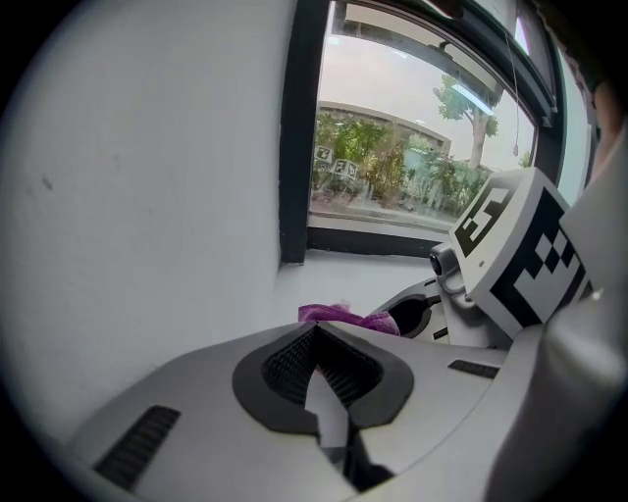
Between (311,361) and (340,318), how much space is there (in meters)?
0.045

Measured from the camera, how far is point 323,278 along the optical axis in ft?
0.815

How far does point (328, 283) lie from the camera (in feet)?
0.790

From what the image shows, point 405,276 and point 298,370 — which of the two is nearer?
point 298,370

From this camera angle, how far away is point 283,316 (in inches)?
7.30

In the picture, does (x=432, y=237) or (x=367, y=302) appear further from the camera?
(x=432, y=237)

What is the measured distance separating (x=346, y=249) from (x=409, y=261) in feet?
0.522

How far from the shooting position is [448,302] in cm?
8.1

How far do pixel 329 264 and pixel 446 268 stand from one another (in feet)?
0.668

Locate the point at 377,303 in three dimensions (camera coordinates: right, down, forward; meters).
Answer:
(0.099, 0.084, 0.216)

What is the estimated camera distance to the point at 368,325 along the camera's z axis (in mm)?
101

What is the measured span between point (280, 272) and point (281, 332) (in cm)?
17.0

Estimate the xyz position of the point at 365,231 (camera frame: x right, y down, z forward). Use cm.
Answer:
(10.3, -3.7, 28.9)

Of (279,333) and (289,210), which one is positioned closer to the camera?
(279,333)

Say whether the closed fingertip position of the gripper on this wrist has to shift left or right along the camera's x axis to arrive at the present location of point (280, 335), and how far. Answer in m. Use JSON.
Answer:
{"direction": "left", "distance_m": 0.028}

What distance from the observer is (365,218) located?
36.1 cm

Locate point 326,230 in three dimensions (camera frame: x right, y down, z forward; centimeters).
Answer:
(2.2, -3.7, 28.2)

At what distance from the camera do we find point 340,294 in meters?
0.225

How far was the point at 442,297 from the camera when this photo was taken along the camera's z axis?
9.1 cm

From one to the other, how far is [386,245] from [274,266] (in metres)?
0.233

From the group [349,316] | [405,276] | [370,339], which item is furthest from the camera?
[405,276]

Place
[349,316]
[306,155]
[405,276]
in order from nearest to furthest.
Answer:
[349,316]
[306,155]
[405,276]

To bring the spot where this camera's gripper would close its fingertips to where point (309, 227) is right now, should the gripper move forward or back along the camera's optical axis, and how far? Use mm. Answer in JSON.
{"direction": "forward", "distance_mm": 168}

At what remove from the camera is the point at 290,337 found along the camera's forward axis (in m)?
0.078

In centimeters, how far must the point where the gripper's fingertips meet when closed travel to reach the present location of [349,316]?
2.7

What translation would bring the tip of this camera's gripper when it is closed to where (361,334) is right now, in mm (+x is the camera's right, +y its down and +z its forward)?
(21, -2, -29)

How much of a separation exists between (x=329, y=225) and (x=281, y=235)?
10.8cm
